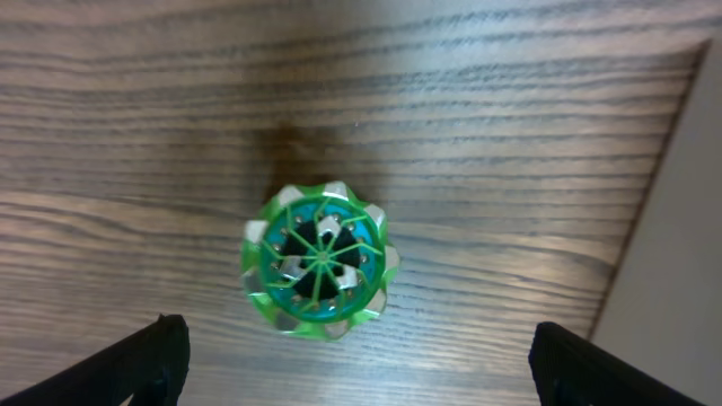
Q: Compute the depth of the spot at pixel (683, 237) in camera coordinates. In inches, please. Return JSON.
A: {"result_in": 4.8}
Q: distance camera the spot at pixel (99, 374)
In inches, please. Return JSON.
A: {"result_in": 2.5}
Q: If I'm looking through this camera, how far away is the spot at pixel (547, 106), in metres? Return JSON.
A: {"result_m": 0.130}
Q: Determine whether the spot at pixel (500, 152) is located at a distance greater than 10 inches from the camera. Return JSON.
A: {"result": false}
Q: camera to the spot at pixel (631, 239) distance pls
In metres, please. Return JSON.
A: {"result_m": 0.147}
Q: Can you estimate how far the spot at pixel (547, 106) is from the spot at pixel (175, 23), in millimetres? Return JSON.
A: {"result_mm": 132}
